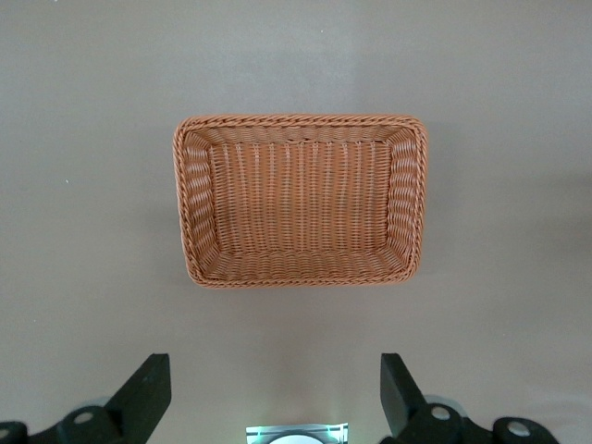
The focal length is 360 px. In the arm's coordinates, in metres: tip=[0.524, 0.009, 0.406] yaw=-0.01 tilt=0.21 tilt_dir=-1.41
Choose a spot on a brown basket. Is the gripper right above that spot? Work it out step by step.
Brown basket: pixel (294, 199)
Spot straight below the gripper: (282, 191)
Gap right in the image ≈ 0.019 m
Gap up in the image ≈ -0.013 m
Image right, in the arm's axes = (cos(yaw), sin(yaw)) = (cos(-0.01), sin(-0.01)) = (1.000, -0.010)
Image up, in the arm's axes = (-sin(yaw), cos(yaw)) = (0.010, 1.000)
Move = gap right × image right + gap up × image up = 0.019 × (1.000, -0.010) + (-0.013) × (0.010, 1.000) = (0.019, -0.013) m
Target = tip + move = (0.524, 0.009) + (0.019, -0.013) = (0.543, -0.004) m
Distance to move = √(0.019² + (-0.013)²) = 0.023 m
Lined up (within 0.02 m)? 0.023 ≥ 0.02, so no
